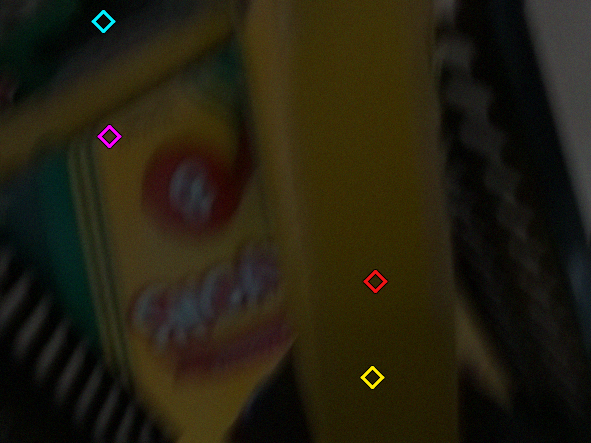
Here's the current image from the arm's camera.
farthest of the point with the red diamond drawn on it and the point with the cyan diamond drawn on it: point with the cyan diamond drawn on it
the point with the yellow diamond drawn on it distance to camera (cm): 5.4
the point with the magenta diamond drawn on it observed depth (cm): 13.1
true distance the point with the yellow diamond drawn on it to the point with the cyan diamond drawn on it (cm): 9.7
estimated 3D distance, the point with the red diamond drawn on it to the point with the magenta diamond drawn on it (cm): 9.4
